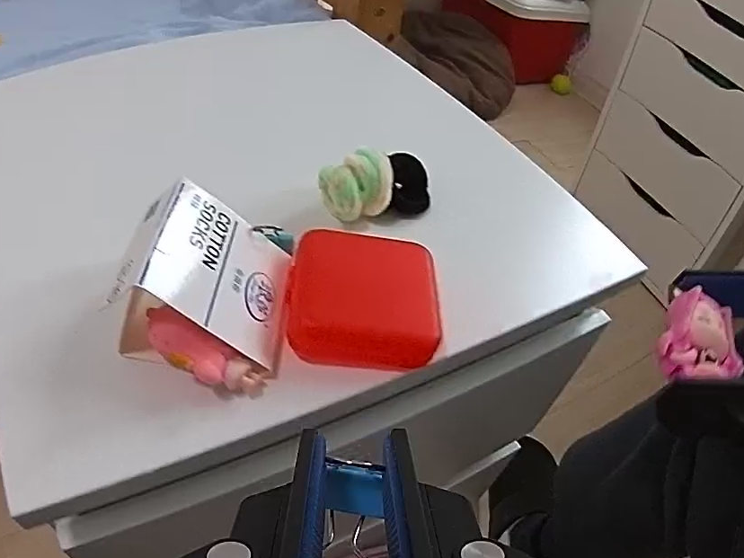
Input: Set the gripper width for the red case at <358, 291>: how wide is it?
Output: Maybe 6.3 cm.
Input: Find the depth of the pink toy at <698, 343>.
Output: Estimated at 14.8 cm.
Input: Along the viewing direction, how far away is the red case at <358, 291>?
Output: Somewhere near 22.7 cm.
